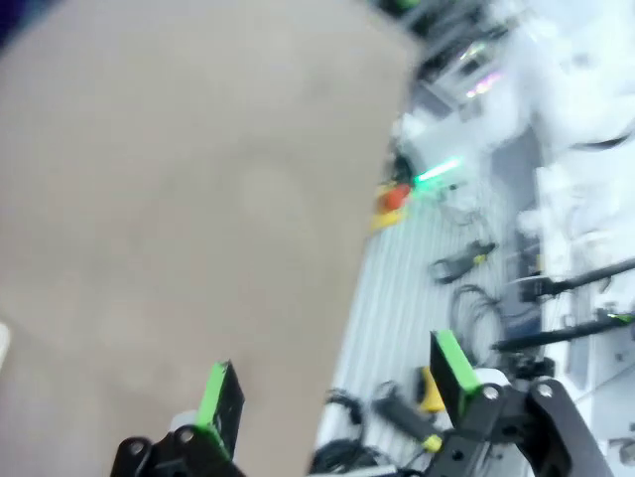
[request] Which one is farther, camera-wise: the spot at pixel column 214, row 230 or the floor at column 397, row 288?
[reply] The floor at column 397, row 288.
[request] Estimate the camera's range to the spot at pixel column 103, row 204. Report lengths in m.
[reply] Approximately 0.340 metres.
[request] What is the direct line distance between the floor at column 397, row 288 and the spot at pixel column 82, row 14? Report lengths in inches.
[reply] It's about 29.4 inches.
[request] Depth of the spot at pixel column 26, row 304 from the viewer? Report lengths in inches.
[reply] Somewhere near 10.6 inches.
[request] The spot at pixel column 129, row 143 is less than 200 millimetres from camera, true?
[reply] No.
